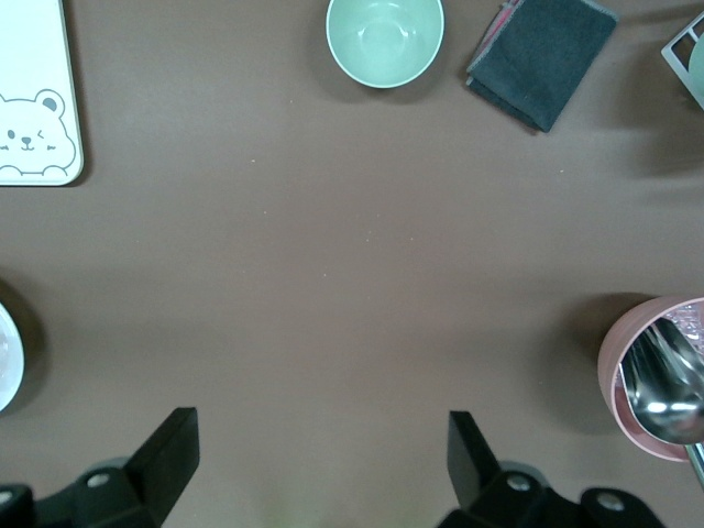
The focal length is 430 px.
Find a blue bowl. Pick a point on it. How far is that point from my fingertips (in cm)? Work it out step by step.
Where the fingertips would meet: at (326, 420), depth ≈ 16.4 cm
Blue bowl: at (385, 41), depth ≈ 48.0 cm
Forward = object depth - fingertip depth = 48.0 - 16.4 = 31.6 cm
Right of the fingertips ≈ 4.6 cm
Down from the fingertips ≈ -31.5 cm
Total distance = √(forward² + right² + down²) = √(31.6² + 4.6² + (-31.5)²) = 44.9 cm
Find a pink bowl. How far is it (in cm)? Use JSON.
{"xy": [629, 327], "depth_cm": 47.4}
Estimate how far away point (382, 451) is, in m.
0.598
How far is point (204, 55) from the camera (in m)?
0.495
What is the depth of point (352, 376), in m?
0.575
